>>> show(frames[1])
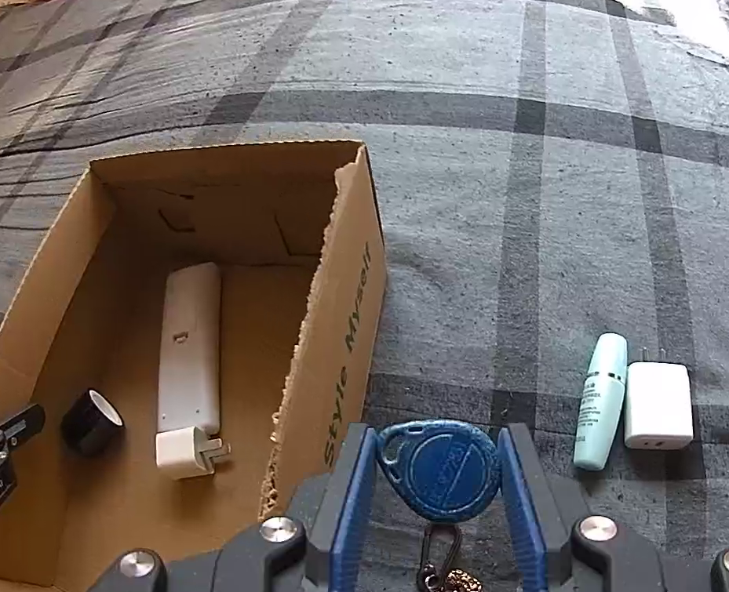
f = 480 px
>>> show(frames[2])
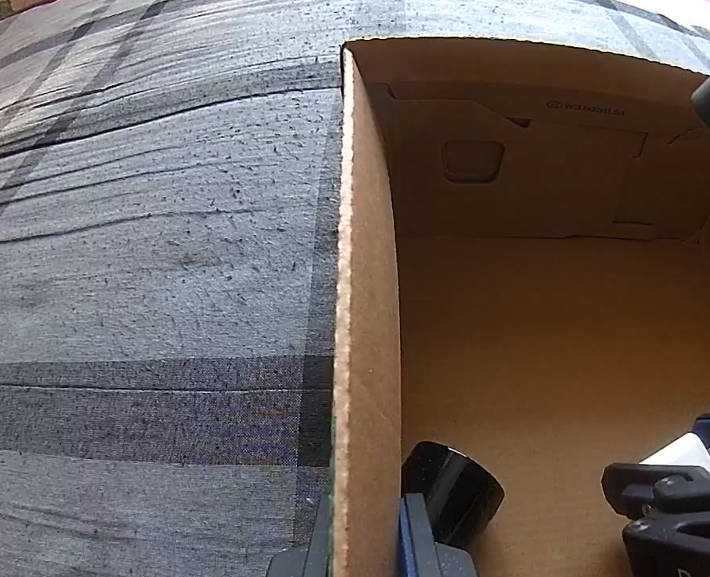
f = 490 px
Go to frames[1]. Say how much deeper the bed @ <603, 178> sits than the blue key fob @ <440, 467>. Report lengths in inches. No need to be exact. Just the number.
10
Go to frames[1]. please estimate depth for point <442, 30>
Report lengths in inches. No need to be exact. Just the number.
21
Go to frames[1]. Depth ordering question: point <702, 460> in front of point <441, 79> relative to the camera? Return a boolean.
true
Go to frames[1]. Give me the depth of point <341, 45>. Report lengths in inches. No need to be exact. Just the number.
21
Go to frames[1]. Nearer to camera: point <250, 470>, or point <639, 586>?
point <639, 586>
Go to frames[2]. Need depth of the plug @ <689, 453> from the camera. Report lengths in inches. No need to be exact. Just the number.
5
